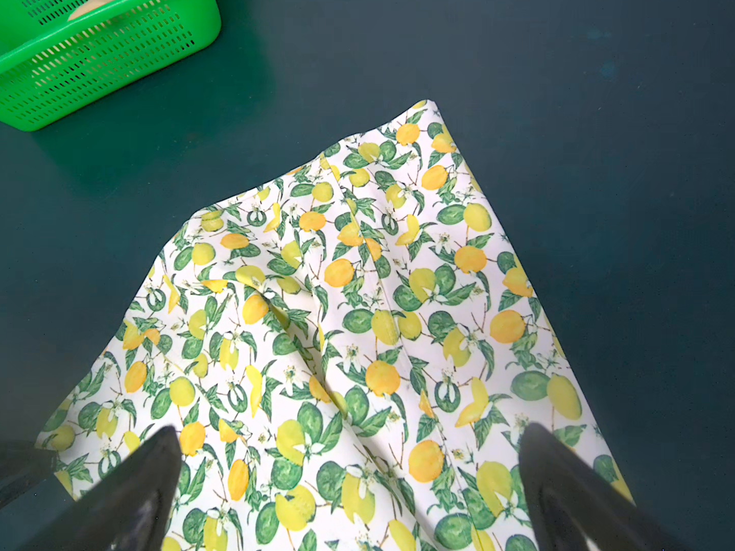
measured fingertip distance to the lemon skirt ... 7.2 inches
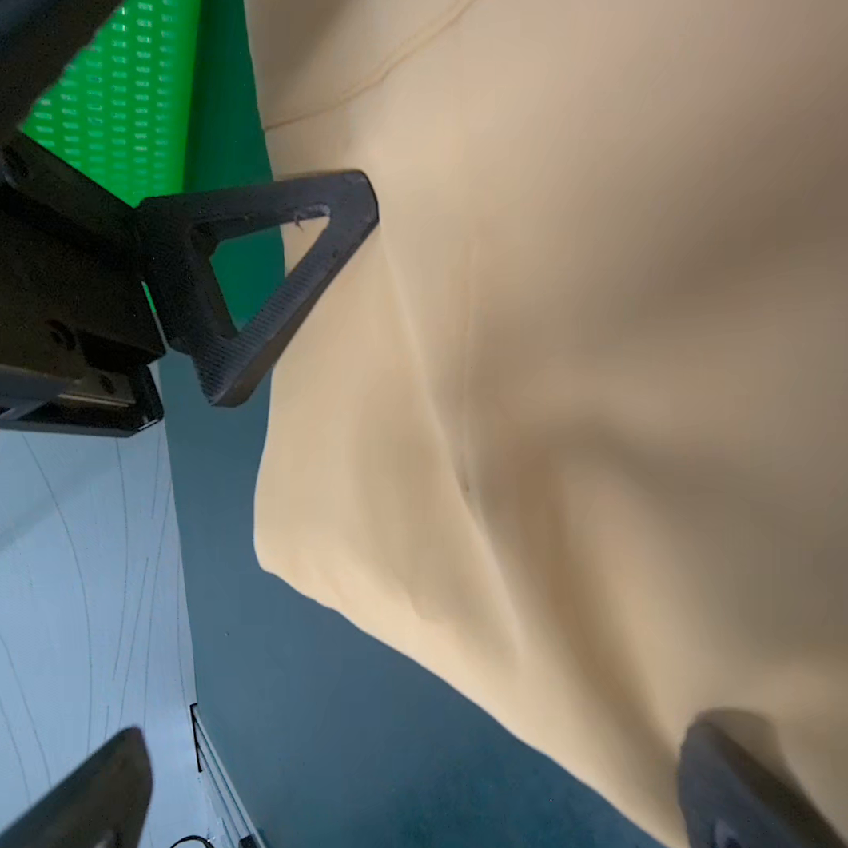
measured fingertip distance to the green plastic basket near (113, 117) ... 13.5 inches
